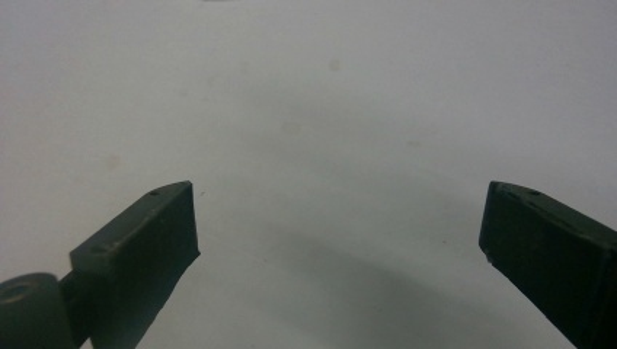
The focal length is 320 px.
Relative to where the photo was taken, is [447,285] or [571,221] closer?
[571,221]

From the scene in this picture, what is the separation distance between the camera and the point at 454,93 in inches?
6.23

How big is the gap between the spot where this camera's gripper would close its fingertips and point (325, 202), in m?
0.030

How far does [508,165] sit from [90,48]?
22.8 cm

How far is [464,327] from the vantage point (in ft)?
0.404

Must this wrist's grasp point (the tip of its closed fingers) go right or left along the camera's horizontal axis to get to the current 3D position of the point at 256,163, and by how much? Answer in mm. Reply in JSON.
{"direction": "left", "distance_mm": 33}

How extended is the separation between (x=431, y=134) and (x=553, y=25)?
0.098m

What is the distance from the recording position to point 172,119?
0.523 feet

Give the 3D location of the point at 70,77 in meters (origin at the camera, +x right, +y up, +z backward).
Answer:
(-0.129, 0.053, -0.171)

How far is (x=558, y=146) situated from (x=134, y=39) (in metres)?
0.227

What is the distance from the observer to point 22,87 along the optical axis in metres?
0.171

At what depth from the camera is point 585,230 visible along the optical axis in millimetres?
64

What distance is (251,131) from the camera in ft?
0.510

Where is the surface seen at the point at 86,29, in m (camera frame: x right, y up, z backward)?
(-0.128, 0.085, -0.182)

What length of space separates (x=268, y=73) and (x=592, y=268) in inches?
5.84

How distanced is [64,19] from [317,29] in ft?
0.494

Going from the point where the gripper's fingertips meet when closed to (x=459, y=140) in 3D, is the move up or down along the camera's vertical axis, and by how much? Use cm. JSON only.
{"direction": "up", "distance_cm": 2.5}

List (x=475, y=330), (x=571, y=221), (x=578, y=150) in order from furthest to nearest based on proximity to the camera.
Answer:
(x=578, y=150), (x=475, y=330), (x=571, y=221)

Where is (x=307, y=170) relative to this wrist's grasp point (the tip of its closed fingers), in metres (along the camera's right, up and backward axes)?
(-0.009, 0.010, -0.035)

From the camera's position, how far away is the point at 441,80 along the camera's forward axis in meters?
0.161

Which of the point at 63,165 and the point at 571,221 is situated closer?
the point at 571,221

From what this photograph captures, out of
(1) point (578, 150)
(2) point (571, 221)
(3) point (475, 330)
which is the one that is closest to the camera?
(2) point (571, 221)

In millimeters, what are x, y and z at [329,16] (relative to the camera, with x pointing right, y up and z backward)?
(13, 90, -177)

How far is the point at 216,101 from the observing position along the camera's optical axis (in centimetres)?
16.2

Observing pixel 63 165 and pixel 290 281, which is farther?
pixel 63 165

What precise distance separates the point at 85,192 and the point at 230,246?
76 mm

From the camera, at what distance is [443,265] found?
0.430ft
